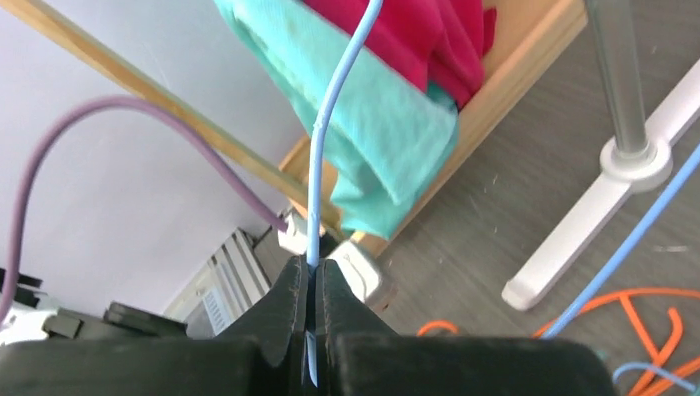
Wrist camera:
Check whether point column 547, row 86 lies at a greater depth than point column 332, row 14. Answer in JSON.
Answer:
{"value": true}
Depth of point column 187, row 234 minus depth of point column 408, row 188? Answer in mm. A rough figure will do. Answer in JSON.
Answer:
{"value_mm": 482}
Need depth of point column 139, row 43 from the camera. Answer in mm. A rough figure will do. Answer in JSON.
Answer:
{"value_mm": 541}
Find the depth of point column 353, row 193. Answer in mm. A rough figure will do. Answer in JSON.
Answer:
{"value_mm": 490}
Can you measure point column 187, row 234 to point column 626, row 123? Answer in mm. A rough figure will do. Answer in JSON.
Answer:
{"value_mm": 635}
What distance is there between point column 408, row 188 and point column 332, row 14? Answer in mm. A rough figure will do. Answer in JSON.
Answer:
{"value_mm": 171}
